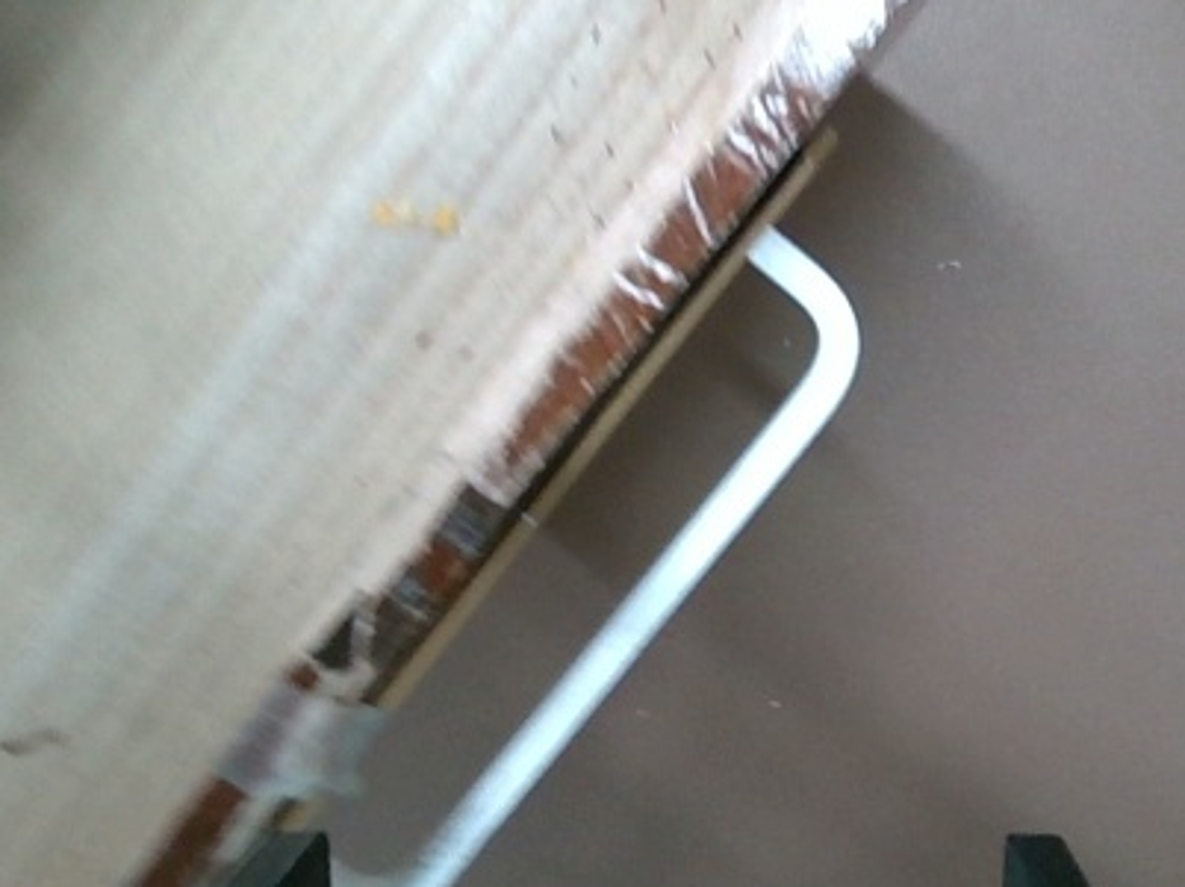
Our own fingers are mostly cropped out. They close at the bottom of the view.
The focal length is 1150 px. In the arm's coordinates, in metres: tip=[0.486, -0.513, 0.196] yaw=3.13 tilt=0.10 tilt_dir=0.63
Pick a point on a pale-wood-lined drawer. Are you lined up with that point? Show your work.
Pale-wood-lined drawer: at (231, 219)
Going straight down, the gripper lands at: (758, 536)
Error right in the image ~ -0.105 m
Error up in the image ~ 0.099 m
Image right, in the arm's axes = (cos(yaw), sin(yaw)) = (cos(3.13), sin(3.13)) = (-1.000, 0.012)
Image up, in the arm's axes = (-sin(yaw), cos(yaw)) = (-0.012, -1.000)
Move = error right * image right + error up * image up = -0.105 * (-1.000, 0.012) + 0.099 * (-0.012, -1.000) = (0.104, -0.100) m
New position = tip + move = (0.486, -0.513) + (0.104, -0.100) = (0.590, -0.613) m
Distance to move = sqrt(0.104**2 + (-0.100)**2) = 0.144 m
Lined up (within 0.02 m)? 0.144 >= 0.02, so no
